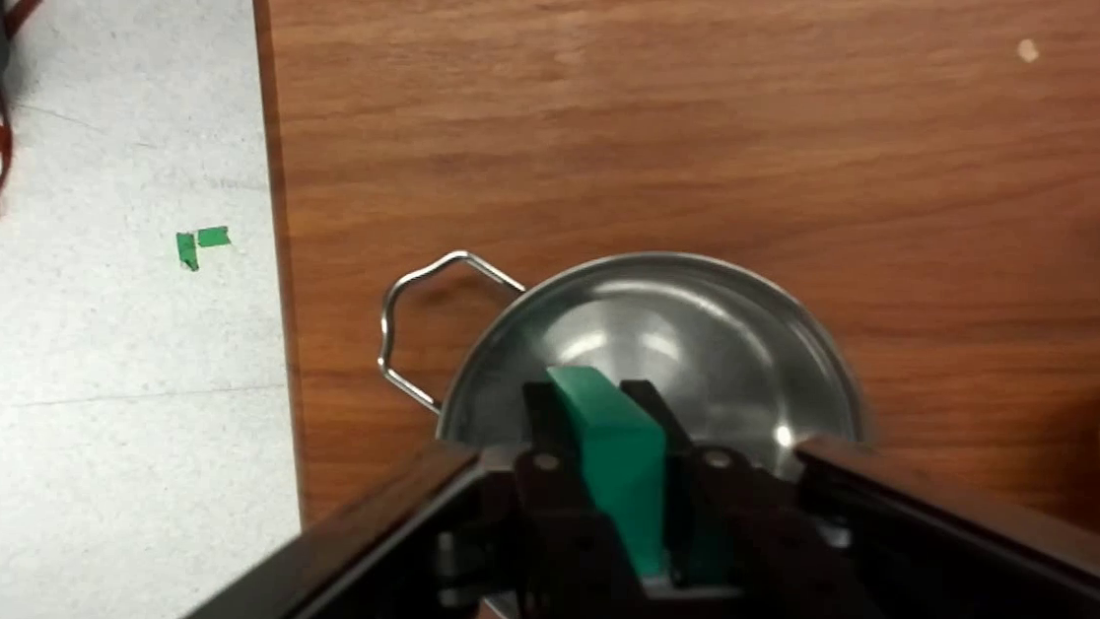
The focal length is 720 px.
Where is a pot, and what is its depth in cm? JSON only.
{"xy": [716, 336], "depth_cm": 17.6}
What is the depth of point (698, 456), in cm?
13.0
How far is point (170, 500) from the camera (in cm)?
103.2
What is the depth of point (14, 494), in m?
1.041
